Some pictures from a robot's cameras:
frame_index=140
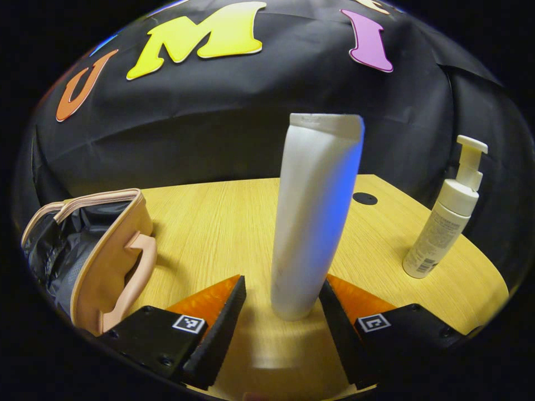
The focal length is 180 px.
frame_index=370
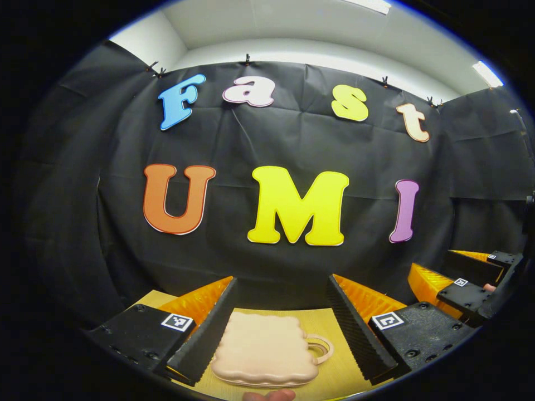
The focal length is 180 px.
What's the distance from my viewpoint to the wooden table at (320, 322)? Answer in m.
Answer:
0.49 m
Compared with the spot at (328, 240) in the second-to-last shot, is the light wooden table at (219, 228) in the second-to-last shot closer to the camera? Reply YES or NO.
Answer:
NO
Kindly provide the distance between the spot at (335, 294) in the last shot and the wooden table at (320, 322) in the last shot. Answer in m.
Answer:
0.59 m
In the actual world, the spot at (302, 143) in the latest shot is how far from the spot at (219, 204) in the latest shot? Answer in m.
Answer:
0.37 m
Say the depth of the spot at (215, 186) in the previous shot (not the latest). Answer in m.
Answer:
0.37 m
